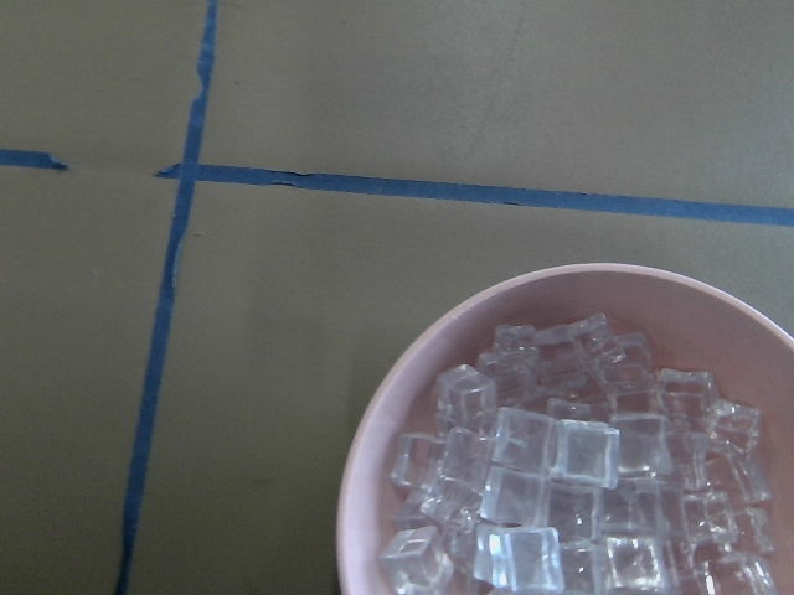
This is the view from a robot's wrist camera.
x, y, z in centimeters of the ice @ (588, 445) relative to the camera (x right, y down, z forward)?
(8.2, 6.5, 24.7)
